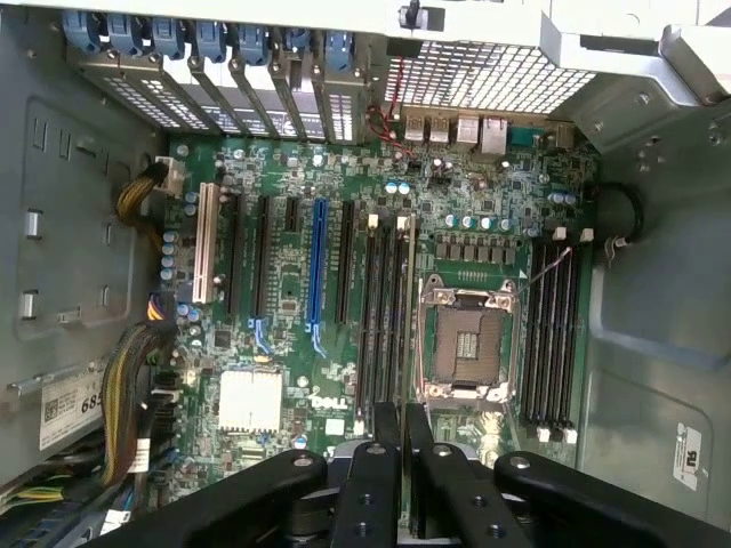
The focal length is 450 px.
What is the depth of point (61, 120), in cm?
22.4
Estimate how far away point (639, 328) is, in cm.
28.4
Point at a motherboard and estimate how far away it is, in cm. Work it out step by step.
Location: (340, 279)
Endpoints: (176, 317), (587, 307)
Size in pixels = √((587 − 176)² + (317 − 307)²) = 411 px
Physical size ≈ 30.8 cm
Distance from the camera = focal length × physical size ÷ size in pixels = 450 × 30.8 ÷ 411 = 33.7 cm
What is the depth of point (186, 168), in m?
0.333
